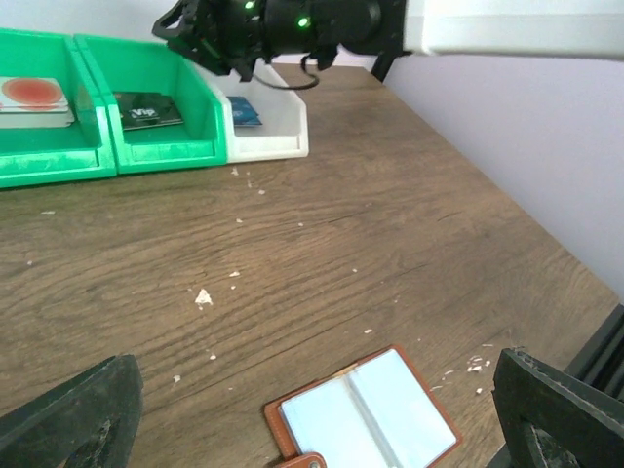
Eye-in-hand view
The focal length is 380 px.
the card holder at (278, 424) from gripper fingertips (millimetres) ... 232
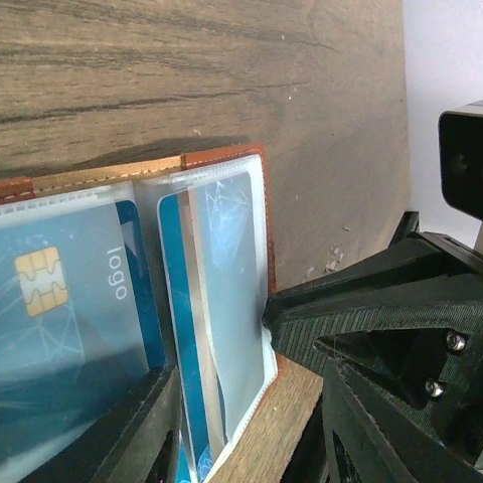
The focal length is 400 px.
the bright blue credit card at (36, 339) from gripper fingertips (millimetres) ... 49
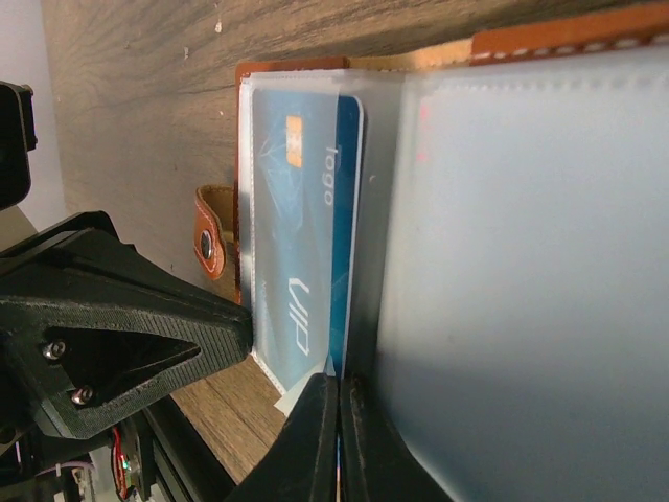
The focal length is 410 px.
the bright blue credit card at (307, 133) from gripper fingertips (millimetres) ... 62
